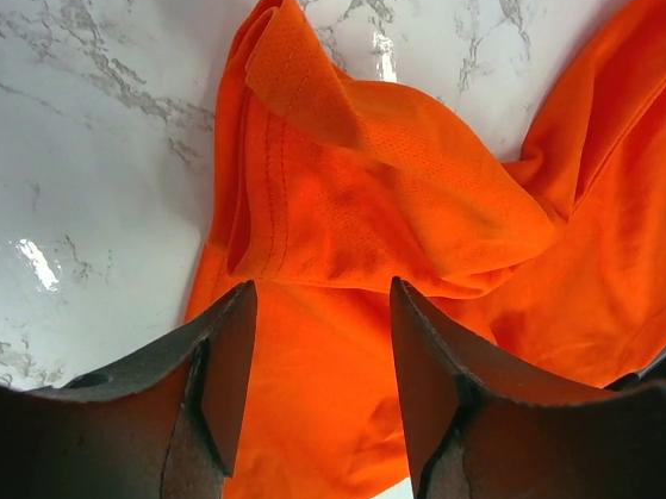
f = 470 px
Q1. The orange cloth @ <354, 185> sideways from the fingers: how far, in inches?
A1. In the left-right direction, the orange cloth @ <354, 185> is displaced from the claw by 0.5 inches to the right.

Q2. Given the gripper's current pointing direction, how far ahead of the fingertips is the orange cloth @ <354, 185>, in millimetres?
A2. Projected onto the approach axis, the distance from the fingertips to the orange cloth @ <354, 185> comes to 55 millimetres.

